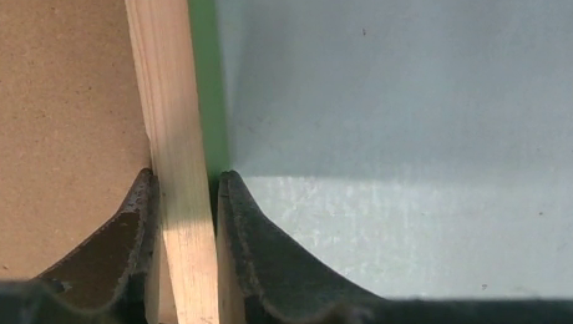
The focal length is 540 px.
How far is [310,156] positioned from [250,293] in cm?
8.1

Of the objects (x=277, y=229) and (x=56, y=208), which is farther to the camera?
(x=56, y=208)

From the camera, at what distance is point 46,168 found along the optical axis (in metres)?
0.159

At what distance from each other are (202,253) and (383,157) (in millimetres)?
56

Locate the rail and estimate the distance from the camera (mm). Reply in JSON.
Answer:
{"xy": [152, 9], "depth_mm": 117}

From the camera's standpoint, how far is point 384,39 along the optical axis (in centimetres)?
13.0

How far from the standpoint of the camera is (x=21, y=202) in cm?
16.8

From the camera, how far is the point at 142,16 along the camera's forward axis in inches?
4.65

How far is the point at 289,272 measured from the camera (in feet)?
0.274

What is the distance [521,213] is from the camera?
150 millimetres

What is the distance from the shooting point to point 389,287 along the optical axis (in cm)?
16.9

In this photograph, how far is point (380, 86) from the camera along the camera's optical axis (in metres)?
0.136

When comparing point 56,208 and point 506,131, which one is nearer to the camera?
point 506,131

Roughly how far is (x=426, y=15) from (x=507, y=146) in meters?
0.039

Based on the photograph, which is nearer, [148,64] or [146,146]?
[148,64]

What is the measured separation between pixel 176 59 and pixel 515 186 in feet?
0.296

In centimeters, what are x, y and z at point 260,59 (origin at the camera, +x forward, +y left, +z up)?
(13.7, 0.7, 2.6)

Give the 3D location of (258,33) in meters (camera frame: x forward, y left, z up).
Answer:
(0.133, 0.007, 0.032)
